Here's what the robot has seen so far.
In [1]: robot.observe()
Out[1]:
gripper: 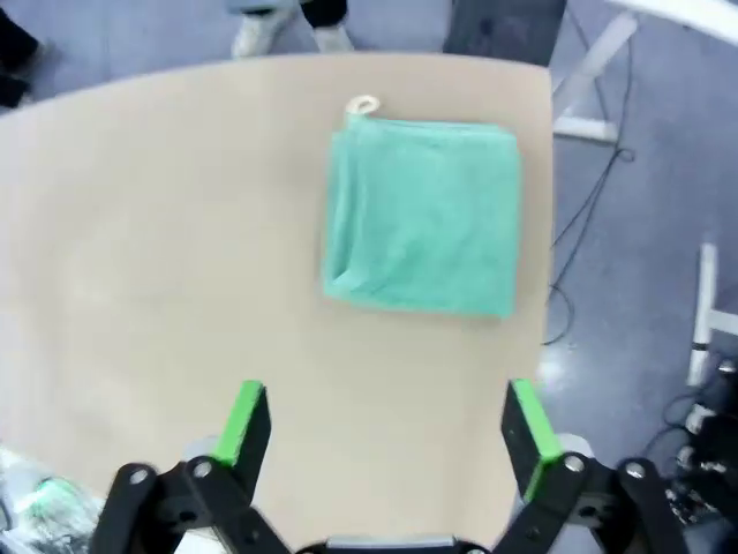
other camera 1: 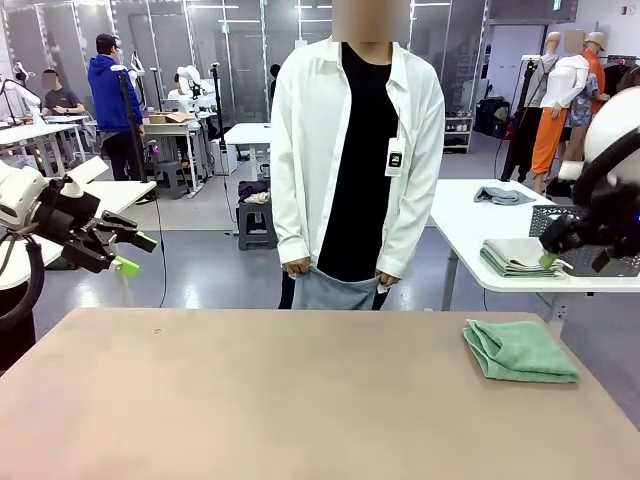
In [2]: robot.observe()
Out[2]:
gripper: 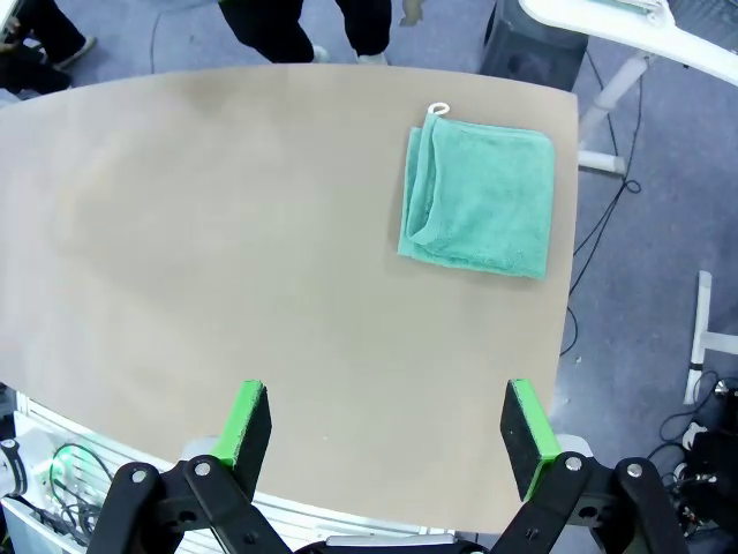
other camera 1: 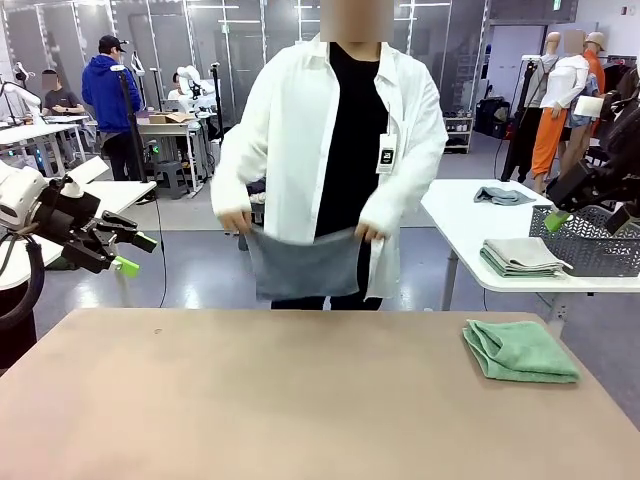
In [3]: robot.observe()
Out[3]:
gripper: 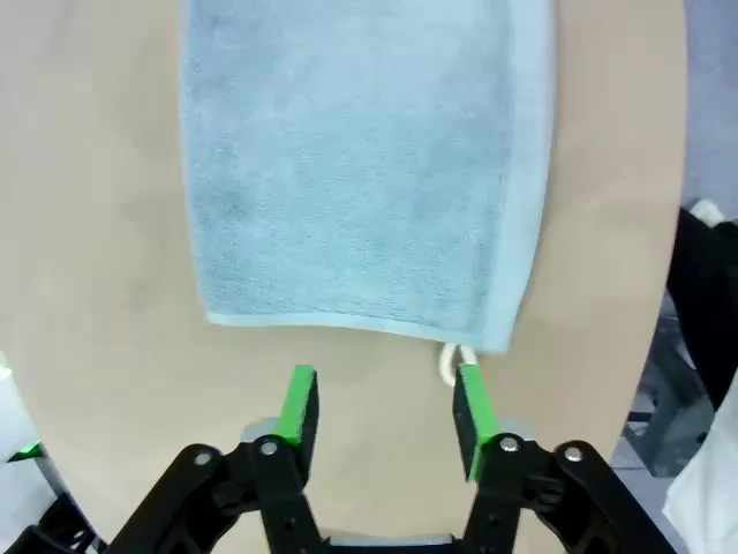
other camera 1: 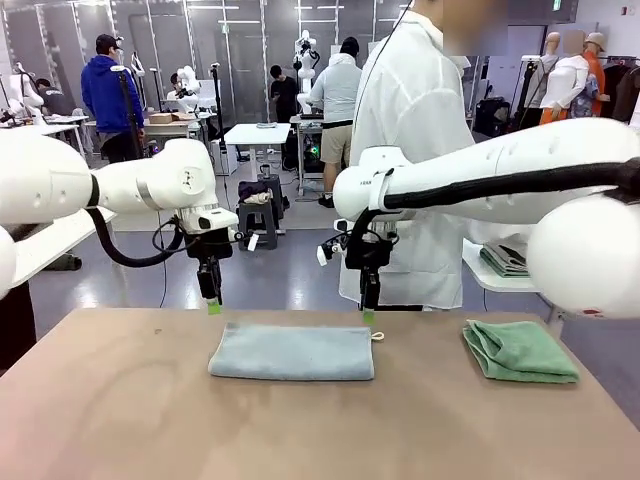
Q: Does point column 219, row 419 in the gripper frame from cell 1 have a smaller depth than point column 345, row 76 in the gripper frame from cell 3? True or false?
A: False.
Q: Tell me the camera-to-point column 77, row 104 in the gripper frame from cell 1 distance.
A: 17.5in.
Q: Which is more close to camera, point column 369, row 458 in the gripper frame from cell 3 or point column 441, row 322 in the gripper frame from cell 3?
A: Point column 441, row 322 in the gripper frame from cell 3.
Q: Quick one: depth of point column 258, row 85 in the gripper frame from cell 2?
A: 21.2in.
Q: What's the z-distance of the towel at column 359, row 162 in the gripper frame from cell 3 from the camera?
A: 8.0in.
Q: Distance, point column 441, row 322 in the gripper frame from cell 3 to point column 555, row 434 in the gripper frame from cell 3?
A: 4.6in.
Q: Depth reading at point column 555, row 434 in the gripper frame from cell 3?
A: 9.7in.
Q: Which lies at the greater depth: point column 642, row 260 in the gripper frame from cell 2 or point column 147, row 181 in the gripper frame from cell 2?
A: Point column 642, row 260 in the gripper frame from cell 2.
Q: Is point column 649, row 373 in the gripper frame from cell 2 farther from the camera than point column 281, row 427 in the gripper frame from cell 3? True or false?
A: True.
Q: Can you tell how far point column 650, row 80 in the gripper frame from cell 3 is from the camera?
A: 6.3in.
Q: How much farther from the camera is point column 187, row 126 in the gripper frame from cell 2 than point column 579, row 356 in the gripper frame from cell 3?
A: 13.0in.
